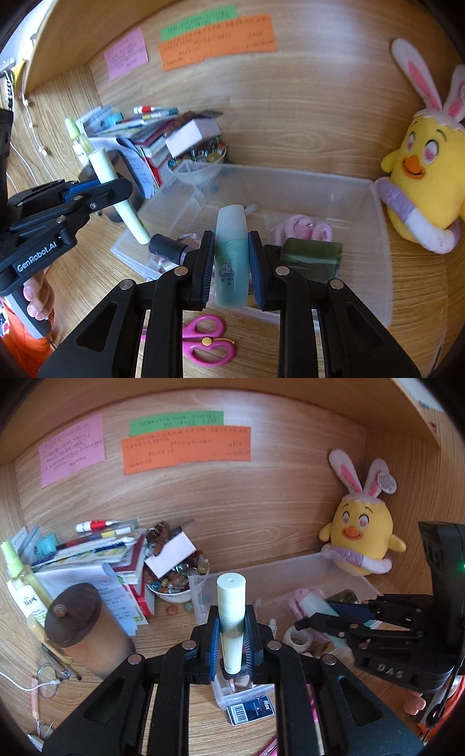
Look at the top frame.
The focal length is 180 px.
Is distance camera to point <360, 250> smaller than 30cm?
yes
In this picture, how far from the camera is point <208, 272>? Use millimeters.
Depth: 84mm.
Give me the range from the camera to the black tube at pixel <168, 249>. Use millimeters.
The camera is 181mm from the black tube at pixel <168, 249>.
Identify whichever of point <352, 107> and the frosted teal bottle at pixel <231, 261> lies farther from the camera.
Point <352, 107>, I'd say.
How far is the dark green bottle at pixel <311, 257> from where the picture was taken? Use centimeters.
Around 12.7cm.
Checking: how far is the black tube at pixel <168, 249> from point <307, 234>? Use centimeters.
15.6cm or so.
